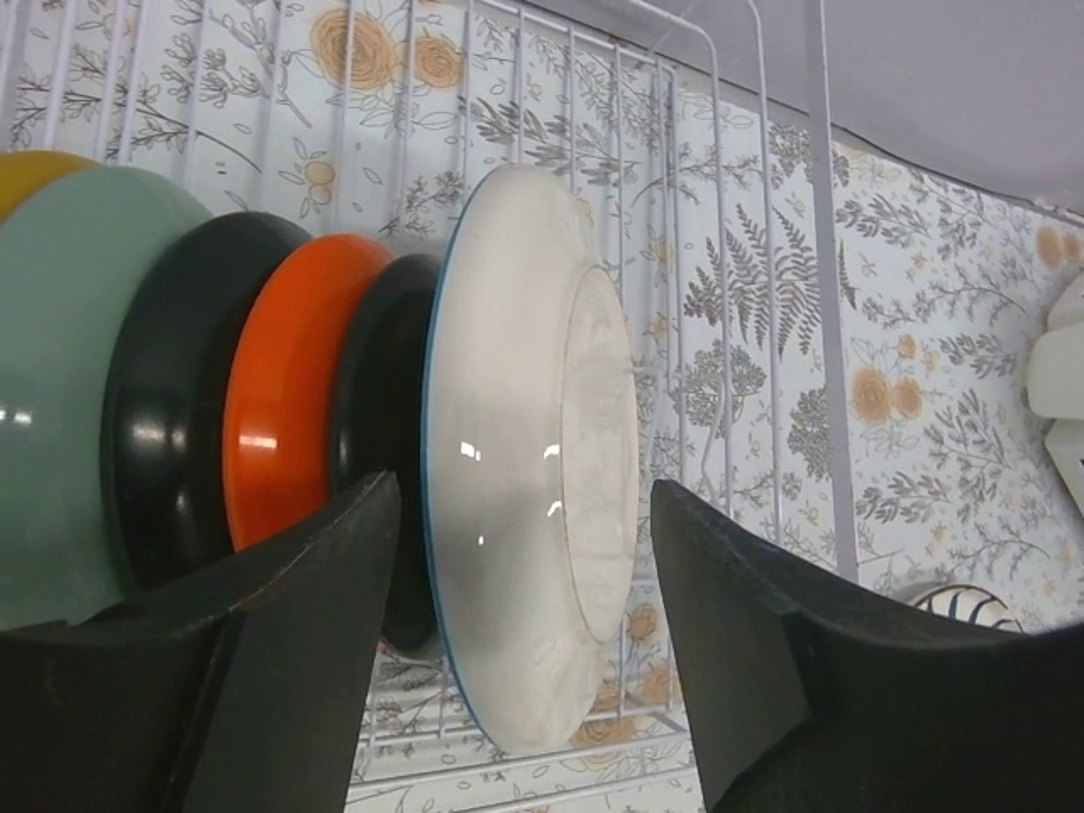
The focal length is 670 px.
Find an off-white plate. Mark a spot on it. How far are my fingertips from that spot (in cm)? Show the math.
Where the fingertips would meet: at (522, 493), depth ≈ 14.9 cm
Off-white plate: at (525, 458), depth ≈ 16.2 cm
Ahead = object depth - fingertip depth = 16.2 - 14.9 = 1.3 cm
Right of the fingertips ≈ 0.1 cm
Down from the fingertips ≈ -0.7 cm
Total distance = √(ahead² + right² + down²) = √(1.3² + 0.1² + (-0.7)²) = 1.5 cm
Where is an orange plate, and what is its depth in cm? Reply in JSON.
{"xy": [288, 407], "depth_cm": 17.8}
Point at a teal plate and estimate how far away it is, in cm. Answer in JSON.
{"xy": [68, 373], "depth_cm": 14.8}
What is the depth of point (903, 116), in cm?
46.9
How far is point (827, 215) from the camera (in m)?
0.30
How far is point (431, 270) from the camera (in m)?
0.24
